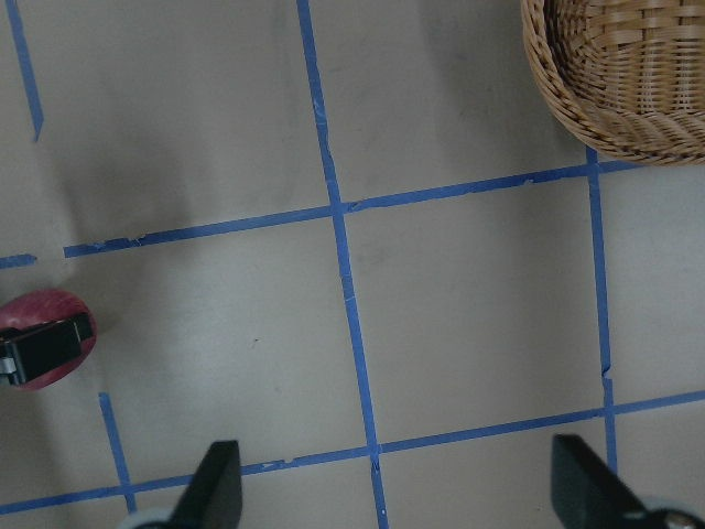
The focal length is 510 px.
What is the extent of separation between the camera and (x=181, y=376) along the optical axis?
48.3 cm

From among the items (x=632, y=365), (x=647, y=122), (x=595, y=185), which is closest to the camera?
(x=647, y=122)

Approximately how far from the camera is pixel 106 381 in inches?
18.98

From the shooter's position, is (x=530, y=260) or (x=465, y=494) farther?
(x=465, y=494)

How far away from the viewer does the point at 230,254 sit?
1.527 ft

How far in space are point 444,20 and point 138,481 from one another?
51.4 centimetres

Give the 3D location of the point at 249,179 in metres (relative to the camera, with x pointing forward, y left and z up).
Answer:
(0.455, 0.093, 0.076)

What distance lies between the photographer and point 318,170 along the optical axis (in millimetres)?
456

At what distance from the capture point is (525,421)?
50.4 cm

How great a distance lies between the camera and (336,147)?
0.453 m

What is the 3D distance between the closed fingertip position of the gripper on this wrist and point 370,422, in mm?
351

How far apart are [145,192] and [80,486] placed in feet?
0.974

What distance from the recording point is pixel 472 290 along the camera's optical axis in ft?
1.573

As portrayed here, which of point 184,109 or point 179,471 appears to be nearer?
point 184,109

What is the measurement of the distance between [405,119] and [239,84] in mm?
147

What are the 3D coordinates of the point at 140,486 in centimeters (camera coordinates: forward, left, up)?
(50.1, 21.0, -21.8)

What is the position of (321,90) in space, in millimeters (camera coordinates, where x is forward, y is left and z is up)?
(445, 29, 151)

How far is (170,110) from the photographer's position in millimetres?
443

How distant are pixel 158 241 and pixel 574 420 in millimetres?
433

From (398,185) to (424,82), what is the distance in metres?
0.092

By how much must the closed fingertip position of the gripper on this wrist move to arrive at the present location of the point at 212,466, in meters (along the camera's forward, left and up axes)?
(-0.032, 0.048, 0.007)

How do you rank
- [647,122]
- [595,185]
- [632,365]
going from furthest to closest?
[632,365], [595,185], [647,122]

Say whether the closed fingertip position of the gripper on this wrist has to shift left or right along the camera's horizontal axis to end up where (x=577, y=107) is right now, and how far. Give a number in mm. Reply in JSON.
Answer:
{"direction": "right", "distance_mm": 158}

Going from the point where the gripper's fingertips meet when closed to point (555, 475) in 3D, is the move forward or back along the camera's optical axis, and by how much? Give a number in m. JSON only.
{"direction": "back", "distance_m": 0.018}

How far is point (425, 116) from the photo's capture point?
45.2cm

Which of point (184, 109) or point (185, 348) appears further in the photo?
point (185, 348)

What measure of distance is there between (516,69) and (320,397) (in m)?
0.348
